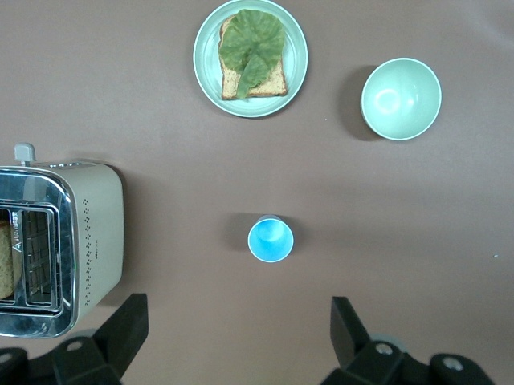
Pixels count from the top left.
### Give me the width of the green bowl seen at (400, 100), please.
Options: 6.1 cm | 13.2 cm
13.2 cm

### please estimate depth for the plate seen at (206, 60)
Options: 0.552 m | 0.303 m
0.552 m

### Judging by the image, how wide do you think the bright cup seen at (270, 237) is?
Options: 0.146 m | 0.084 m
0.084 m

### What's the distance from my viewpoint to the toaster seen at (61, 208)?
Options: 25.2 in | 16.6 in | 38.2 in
16.6 in

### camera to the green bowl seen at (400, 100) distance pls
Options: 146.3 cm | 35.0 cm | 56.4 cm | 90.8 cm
56.4 cm

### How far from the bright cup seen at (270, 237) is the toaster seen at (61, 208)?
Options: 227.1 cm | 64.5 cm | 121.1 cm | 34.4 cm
34.4 cm

